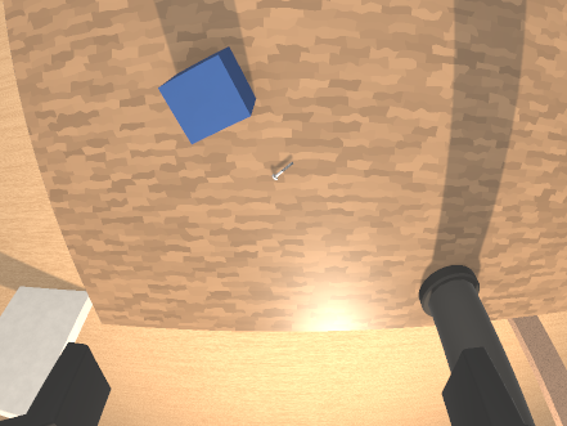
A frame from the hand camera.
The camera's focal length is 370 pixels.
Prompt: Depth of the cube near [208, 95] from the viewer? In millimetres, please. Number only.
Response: 291

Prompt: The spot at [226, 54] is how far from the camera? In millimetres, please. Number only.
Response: 301

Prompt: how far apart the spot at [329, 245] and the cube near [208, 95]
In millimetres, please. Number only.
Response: 238

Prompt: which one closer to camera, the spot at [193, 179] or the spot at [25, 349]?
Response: spot at [193, 179]

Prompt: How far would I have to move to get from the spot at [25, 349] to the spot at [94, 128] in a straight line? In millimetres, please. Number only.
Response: 1715

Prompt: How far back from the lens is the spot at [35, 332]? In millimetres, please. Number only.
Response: 1541

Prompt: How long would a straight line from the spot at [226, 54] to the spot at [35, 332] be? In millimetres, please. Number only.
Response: 1905

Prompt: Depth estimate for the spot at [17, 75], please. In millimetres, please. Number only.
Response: 323

